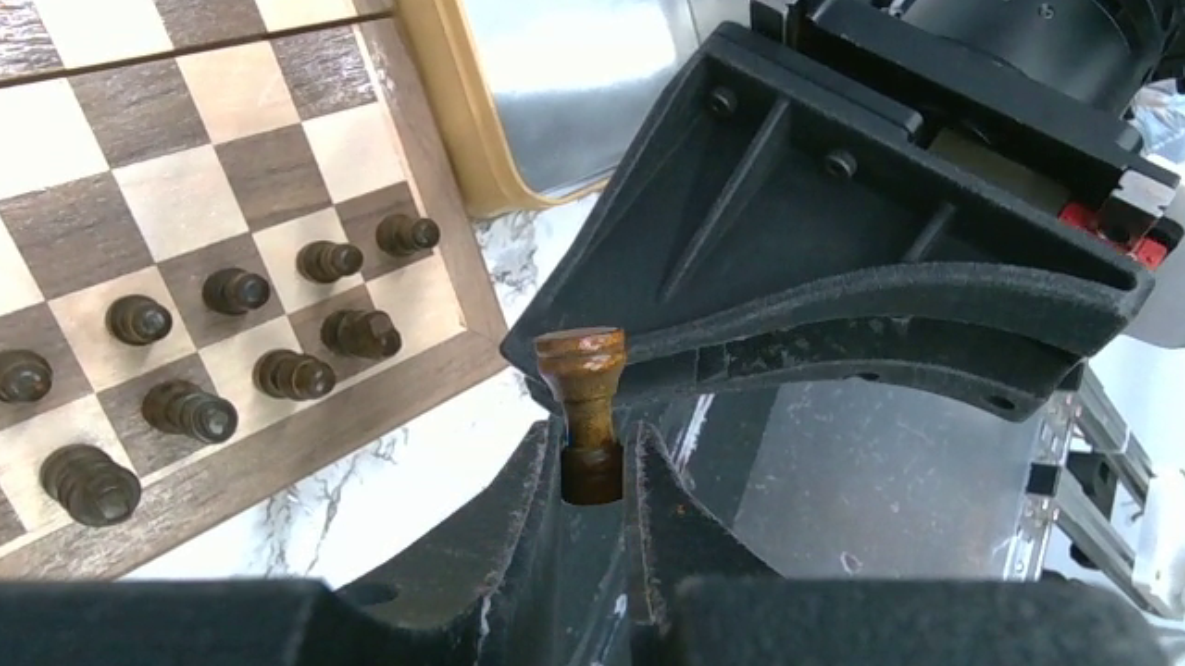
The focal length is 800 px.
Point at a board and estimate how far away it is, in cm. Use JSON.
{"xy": [63, 189], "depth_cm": 23.1}
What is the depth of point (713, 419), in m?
0.46
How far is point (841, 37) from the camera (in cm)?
16.0
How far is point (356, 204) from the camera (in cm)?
29.1
